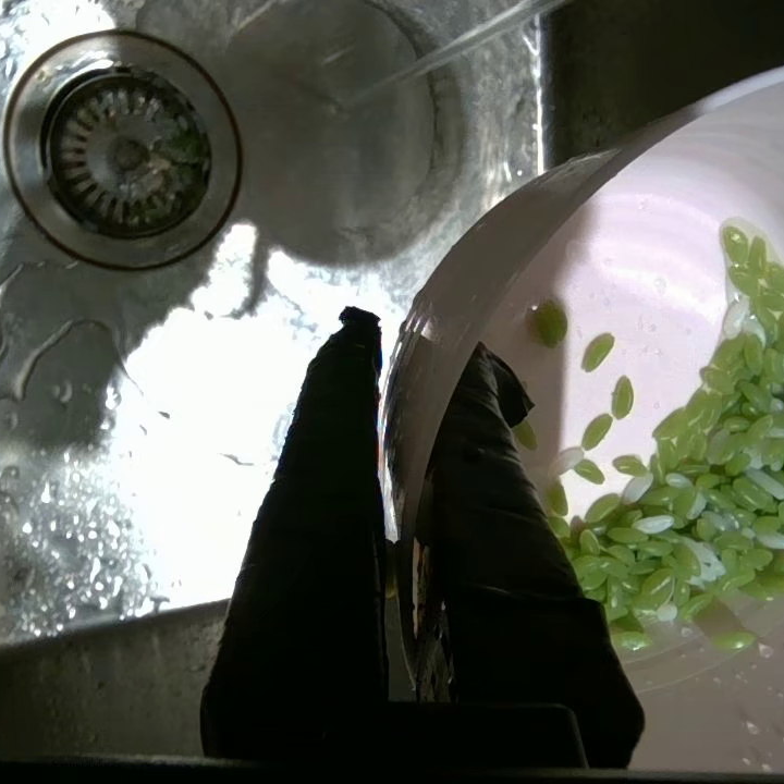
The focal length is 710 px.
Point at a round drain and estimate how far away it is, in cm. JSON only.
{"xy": [120, 137], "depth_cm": 36.3}
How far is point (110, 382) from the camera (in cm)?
39.8
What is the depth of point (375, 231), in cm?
40.9
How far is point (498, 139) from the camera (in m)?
0.406
